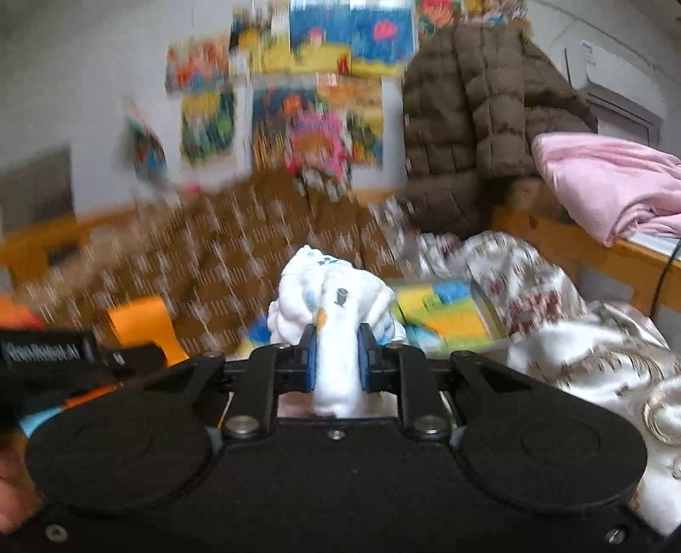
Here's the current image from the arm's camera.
am i right that the point at x=426, y=215 is further from camera than the point at x=482, y=372

Yes.

Calculate the distance from the point at x=339, y=323 to the point at x=203, y=295. No need to be exact.

20 inches.

which one is more distant the point at x=495, y=516 or the point at x=339, y=323

The point at x=339, y=323.

Report the depth difference of the point at x=203, y=295 with respect to the point at x=250, y=515. No need to be exact.

20 inches.

Depth of the point at x=209, y=313 from the viewer? No need to be exact.

21 inches.

How long would a straight line from the point at x=482, y=372 to the point at x=495, y=516 be? No need to be exact.

2 inches.

